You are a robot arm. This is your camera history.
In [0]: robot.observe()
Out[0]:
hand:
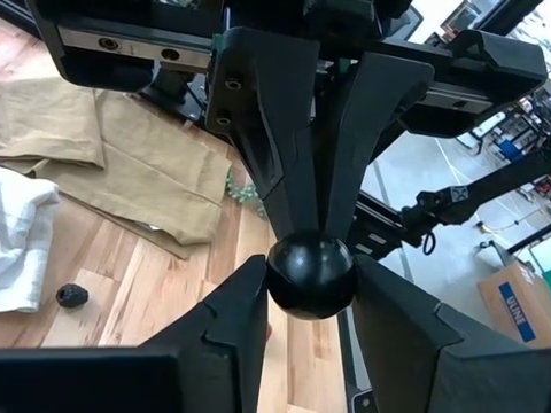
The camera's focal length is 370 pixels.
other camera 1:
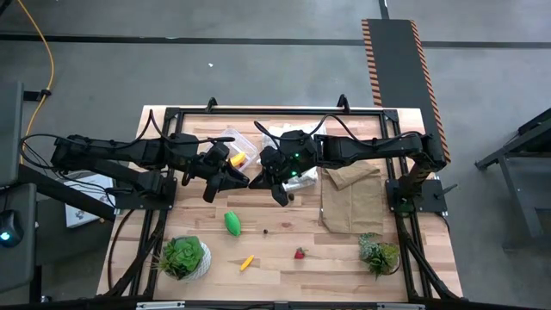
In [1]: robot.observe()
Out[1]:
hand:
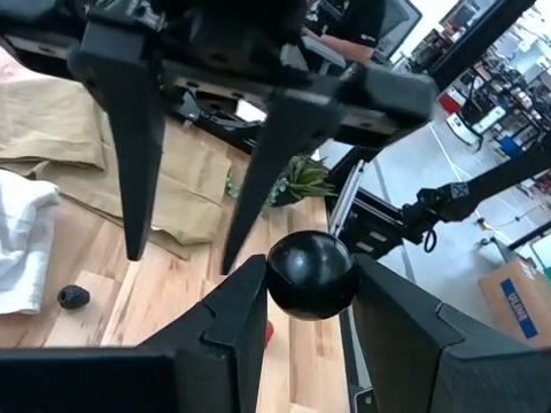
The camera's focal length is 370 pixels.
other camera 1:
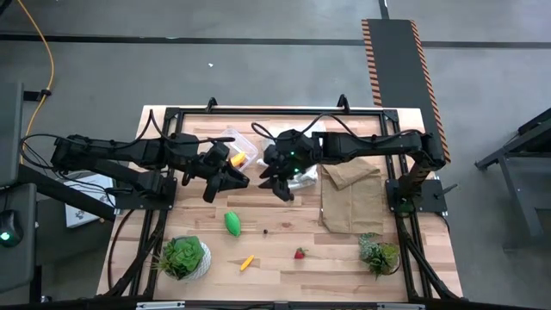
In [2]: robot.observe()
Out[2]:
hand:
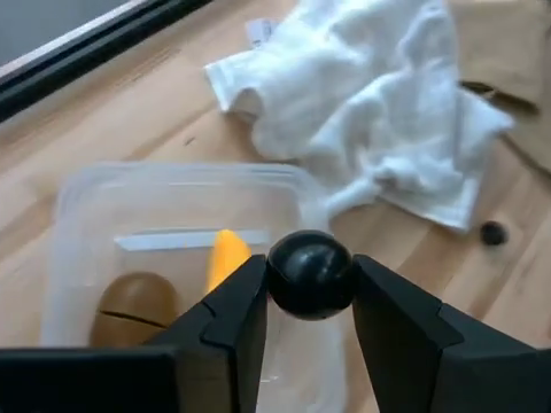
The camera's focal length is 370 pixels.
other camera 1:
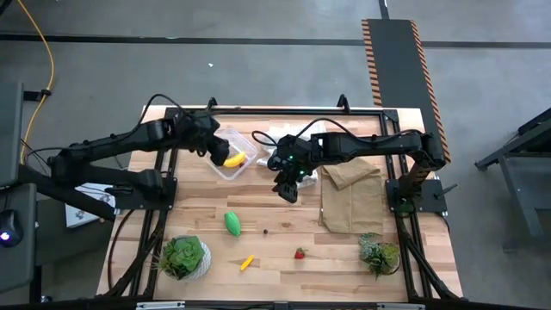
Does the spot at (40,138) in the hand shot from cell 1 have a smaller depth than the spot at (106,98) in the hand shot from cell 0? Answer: yes
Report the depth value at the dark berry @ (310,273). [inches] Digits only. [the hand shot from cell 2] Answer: 3.7
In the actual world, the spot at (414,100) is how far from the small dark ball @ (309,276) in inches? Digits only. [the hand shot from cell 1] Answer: 3.5
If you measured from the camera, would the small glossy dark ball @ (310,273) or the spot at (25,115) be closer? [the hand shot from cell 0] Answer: small glossy dark ball @ (310,273)
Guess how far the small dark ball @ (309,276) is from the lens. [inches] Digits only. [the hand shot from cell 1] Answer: 3.7
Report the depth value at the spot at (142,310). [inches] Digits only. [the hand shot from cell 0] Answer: 16.0
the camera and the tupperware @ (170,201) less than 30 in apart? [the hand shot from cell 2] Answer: yes
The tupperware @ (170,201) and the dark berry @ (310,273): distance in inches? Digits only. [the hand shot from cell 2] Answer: 9.5
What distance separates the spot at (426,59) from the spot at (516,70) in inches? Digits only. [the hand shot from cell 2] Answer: 6.3
